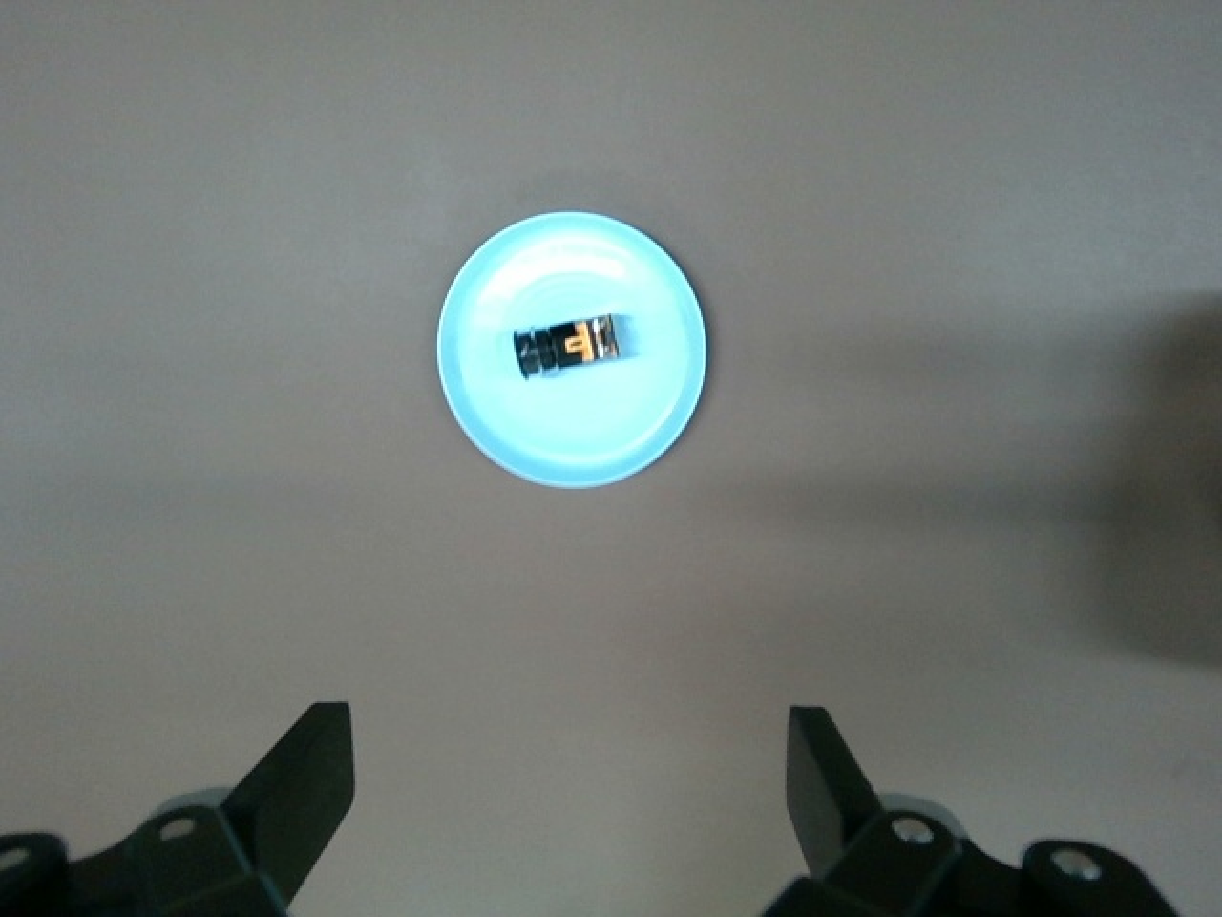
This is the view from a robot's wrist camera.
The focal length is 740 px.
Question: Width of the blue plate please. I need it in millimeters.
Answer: 184 mm wide.

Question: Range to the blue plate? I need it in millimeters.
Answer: Its depth is about 522 mm.

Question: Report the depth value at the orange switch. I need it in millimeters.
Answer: That's 481 mm.

